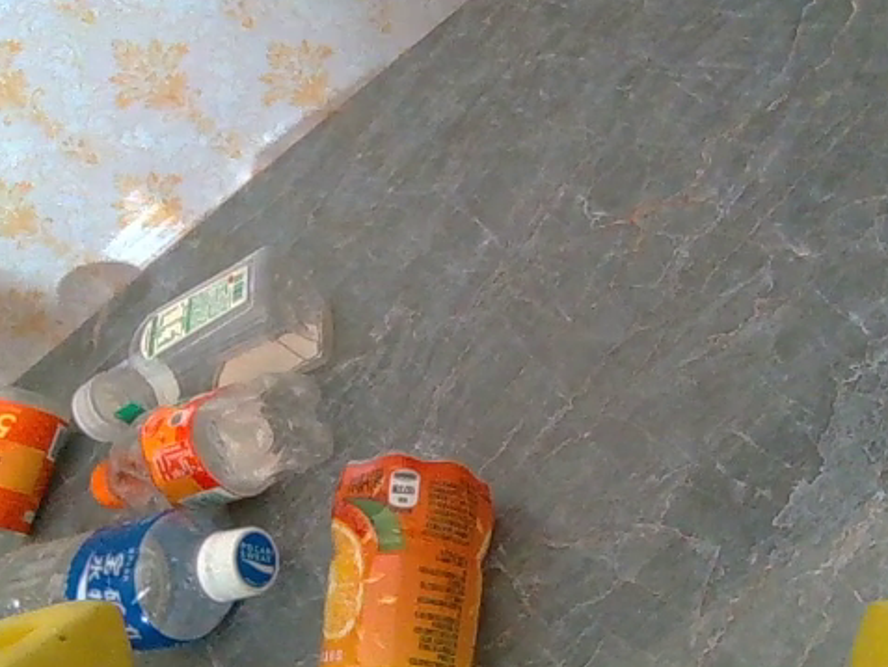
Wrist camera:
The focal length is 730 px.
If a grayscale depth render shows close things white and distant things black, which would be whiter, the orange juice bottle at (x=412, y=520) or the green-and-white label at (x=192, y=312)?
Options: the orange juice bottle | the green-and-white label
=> the orange juice bottle
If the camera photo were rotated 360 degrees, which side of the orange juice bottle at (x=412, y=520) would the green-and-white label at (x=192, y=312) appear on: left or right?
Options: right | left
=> left
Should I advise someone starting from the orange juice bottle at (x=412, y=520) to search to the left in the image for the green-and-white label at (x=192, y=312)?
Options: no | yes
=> yes
